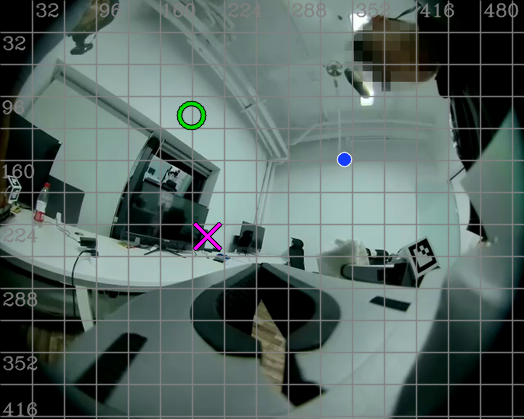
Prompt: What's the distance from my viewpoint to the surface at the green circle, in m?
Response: 1.05 m

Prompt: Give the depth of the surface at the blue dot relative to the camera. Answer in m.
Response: 2.16 m

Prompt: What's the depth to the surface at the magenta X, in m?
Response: 1.35 m

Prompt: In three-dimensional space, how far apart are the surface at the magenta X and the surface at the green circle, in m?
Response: 1.37 m

